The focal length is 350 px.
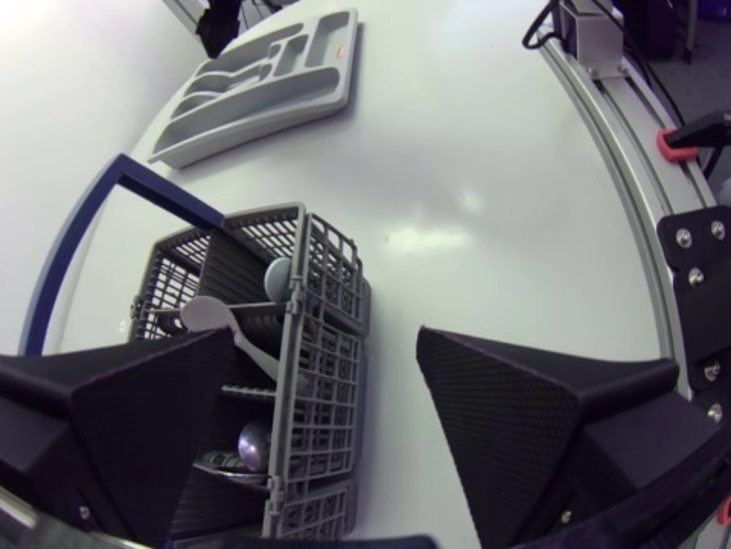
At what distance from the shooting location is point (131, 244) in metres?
0.485

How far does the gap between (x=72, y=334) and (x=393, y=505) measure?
627 mm

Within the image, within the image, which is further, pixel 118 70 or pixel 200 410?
pixel 118 70

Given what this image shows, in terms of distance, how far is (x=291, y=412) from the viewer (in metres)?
0.153

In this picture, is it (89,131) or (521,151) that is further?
(89,131)

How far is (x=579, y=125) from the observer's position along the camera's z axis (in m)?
0.271

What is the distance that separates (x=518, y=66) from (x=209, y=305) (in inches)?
16.01

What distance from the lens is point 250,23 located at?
1.062m

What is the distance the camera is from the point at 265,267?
265 millimetres

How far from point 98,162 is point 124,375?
0.865m

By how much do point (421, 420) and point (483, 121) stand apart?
28.4 cm

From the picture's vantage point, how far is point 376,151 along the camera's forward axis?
1.155 ft

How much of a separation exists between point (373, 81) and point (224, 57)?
1.247ft

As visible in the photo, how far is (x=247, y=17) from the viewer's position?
1.033m

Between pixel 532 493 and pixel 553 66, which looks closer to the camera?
pixel 532 493

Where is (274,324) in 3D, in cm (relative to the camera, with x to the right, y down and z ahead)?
(-5.4, 3.0, 20.2)

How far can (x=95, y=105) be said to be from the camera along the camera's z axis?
58.7 centimetres

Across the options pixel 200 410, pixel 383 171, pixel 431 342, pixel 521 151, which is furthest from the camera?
pixel 383 171

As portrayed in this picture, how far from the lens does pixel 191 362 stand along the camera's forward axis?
0.073 meters

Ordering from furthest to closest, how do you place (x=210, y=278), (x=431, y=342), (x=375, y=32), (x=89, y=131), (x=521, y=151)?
(x=89, y=131) > (x=375, y=32) > (x=521, y=151) > (x=210, y=278) > (x=431, y=342)

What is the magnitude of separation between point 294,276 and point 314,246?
0.032 meters

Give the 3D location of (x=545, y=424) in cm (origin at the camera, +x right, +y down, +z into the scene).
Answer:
(3.4, 2.8, 5.4)

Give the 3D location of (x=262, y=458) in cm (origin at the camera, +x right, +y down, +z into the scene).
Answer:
(-4.7, 9.0, 14.5)
